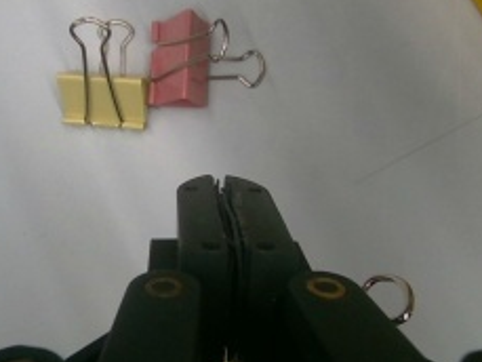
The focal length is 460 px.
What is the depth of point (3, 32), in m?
0.240
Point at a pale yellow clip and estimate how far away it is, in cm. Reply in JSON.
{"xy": [104, 99], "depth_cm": 21.9}
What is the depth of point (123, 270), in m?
0.232
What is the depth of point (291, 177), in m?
0.224
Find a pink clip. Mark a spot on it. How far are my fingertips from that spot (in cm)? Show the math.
Where the fingertips would meet: pixel (218, 230), depth ≈ 11.2 cm
Pink clip: pixel (182, 34), depth ≈ 21.2 cm
Forward = object depth - fingertip depth = 21.2 - 11.2 = 10.0 cm
Right of the fingertips ≈ -0.9 cm
Down from the fingertips ≈ -8.5 cm
Distance = √(forward² + right² + down²) = √(10.0² + (-0.9)² + (-8.5)²) = 13.2 cm
